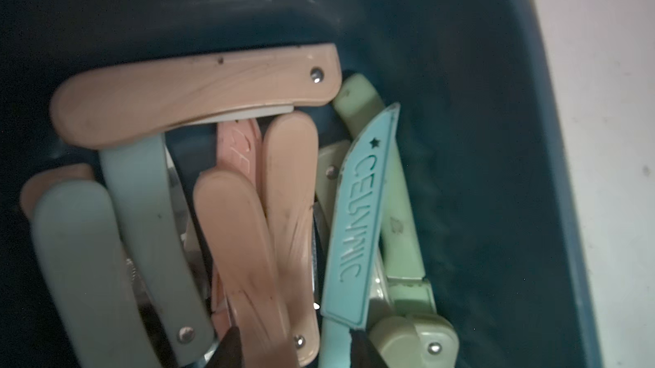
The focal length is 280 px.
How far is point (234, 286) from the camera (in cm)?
10.0
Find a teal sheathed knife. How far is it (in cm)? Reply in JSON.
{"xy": [361, 177], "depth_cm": 10.7}
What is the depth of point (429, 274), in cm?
12.5
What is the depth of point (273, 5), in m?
0.092
